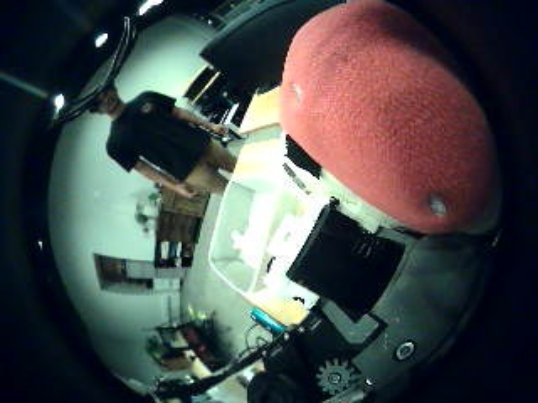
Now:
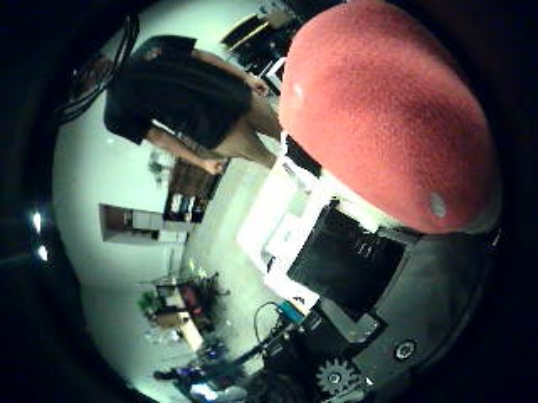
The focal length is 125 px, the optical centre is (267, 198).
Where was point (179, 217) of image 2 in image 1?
[169, 263]
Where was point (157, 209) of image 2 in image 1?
[147, 257]
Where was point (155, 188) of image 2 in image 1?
[143, 238]
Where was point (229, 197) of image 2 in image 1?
[212, 236]
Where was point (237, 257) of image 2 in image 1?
[230, 291]
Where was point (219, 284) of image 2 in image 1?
[218, 322]
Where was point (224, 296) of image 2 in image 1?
[226, 333]
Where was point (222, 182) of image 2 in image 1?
[204, 224]
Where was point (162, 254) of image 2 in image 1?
[159, 303]
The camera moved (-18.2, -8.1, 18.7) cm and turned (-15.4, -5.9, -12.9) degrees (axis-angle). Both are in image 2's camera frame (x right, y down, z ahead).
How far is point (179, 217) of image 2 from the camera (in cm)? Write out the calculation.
Match in image 1: (169, 263)
Lens distortion: too large to triangulate
Estimated depth ≈ 214.2 cm
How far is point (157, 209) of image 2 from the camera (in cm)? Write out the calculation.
Match in image 1: (147, 257)
Lens distortion: too large to triangulate
Estimated depth ≈ 183.9 cm
